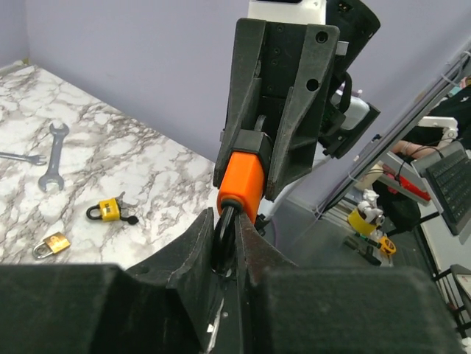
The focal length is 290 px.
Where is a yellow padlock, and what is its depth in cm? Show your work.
Pixel: (109, 211)
Endpoints: (112, 221), (114, 198)
Size in the image = √((114 − 112)² + (221 − 198)²) = 23 px
True size ≈ 5.0 cm
Depth = focal length × true size / size in the image = 290 × 5.0 / 23 = 63.0 cm
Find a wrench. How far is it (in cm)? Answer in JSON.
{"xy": [54, 155], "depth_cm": 68.3}
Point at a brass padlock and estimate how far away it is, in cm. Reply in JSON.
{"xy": [51, 244], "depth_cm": 53.9}
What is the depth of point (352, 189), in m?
1.162
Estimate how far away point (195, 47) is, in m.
0.764
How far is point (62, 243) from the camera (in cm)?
54.9
